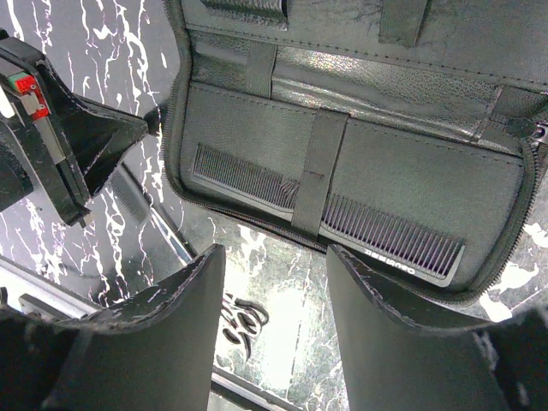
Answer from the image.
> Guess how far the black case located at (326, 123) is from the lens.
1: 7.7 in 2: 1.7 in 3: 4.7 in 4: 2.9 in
1
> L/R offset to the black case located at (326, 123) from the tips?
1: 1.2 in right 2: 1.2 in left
1
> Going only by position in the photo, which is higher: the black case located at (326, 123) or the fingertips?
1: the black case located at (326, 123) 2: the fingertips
1
